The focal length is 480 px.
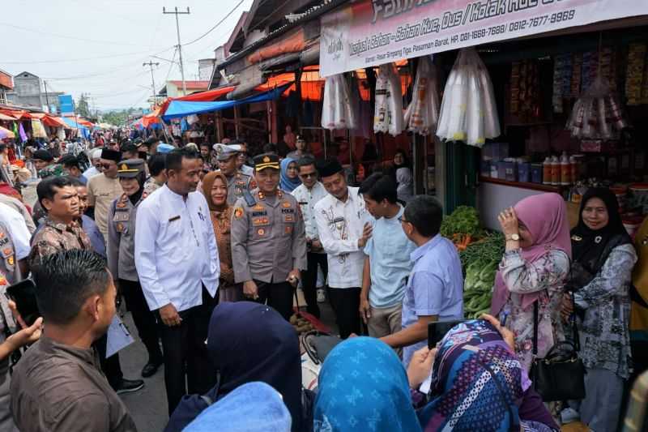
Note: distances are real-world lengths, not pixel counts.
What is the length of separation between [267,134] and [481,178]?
8314mm

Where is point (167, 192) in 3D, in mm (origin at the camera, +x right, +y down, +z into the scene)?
(-1122, -168, 3467)

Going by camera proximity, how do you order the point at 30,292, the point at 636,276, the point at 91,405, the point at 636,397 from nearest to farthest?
1. the point at 636,397
2. the point at 91,405
3. the point at 30,292
4. the point at 636,276

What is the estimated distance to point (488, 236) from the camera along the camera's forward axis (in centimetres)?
510

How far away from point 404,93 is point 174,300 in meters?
4.27

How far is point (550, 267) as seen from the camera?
2730 mm

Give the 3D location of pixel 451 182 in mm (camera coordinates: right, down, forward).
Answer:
(1492, -388, 5660)

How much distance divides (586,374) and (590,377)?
0.03m

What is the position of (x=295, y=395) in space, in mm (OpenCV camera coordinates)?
(-99, 613, 1658)

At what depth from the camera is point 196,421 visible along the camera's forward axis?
1.17m

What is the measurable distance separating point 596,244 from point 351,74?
3712 mm

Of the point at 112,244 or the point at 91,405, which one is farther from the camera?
the point at 112,244

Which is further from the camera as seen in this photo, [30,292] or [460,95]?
[460,95]

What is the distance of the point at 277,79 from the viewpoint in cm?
1064

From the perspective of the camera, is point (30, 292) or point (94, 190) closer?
point (30, 292)

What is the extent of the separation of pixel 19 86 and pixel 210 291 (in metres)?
86.3

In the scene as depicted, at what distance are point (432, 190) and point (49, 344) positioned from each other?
201 inches

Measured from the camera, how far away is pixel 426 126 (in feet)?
15.4

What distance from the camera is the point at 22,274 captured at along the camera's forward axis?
11.7 ft

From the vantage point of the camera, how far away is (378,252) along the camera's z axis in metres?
3.54

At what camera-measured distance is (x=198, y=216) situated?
368 centimetres

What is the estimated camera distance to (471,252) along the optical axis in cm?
470

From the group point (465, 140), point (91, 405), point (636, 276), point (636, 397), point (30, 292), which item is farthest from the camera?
point (465, 140)
